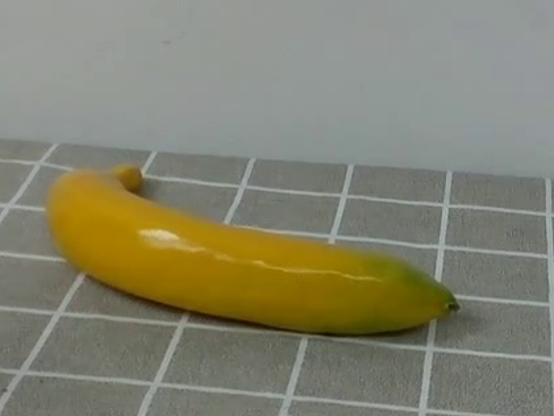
**Question:** Checking: how far is the point at column 42, row 279 from my camera right now? Measure in mm. Use a full sentence.
**Answer:** Seen from the camera, the point at column 42, row 279 lies at a depth of 489 mm.

**Question:** Tell me how far into the scene the point at column 477, row 375 sits, measured from the camera. Measure in mm. Use a full sentence.
**Answer:** The camera sees the point at column 477, row 375 at a depth of 426 mm.

**Question:** Looking at this photo, what's the depth of the point at column 380, row 63? Measure in mm. Use a full sentence.
**Answer:** The distance between the lens and the point at column 380, row 63 is 564 mm.

**Question:** Is the point at column 541, row 42 less than 1000 mm from the camera?
**Answer:** Yes

**Question:** Please tell me the depth of the point at column 517, row 336 as seen from the camera. Measure in mm. Use a full sentence.
**Answer:** The point at column 517, row 336 has a depth from the camera of 448 mm.

**Question:** How far from the camera would you say the point at column 358, row 94 is? Measure in mm. Use a full sentence.
**Answer:** The photo places the point at column 358, row 94 at a depth of 574 mm.

**Question:** How far away does the point at column 169, row 44 sit from the point where this was shot? Measure in mm. Use a full sentence.
**Answer:** The point at column 169, row 44 lies at roughly 578 mm from the camera.

